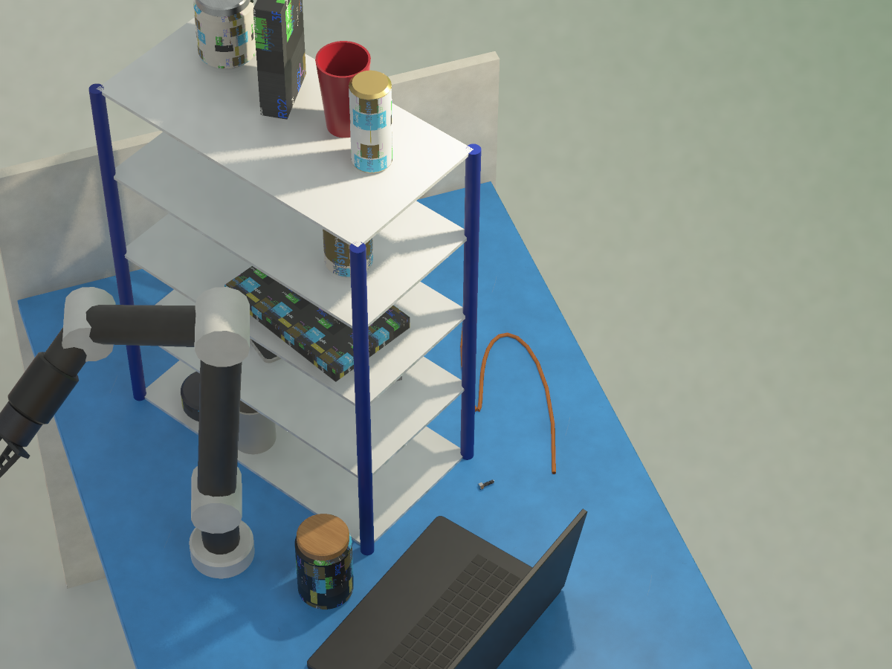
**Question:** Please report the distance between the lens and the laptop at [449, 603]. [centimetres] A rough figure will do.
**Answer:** About 325 centimeters.

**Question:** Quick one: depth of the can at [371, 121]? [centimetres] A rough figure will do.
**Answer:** About 287 centimeters.

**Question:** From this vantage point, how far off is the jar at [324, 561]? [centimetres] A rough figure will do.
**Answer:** About 317 centimeters.

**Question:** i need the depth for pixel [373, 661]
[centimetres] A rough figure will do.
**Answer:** About 318 centimeters.

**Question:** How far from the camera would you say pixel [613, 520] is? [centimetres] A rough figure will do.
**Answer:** About 336 centimeters.

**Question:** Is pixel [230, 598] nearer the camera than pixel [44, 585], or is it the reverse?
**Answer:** Pixel [230, 598].

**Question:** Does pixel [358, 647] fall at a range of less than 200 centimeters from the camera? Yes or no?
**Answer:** No.

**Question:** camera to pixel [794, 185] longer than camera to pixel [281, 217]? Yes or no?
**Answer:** Yes.

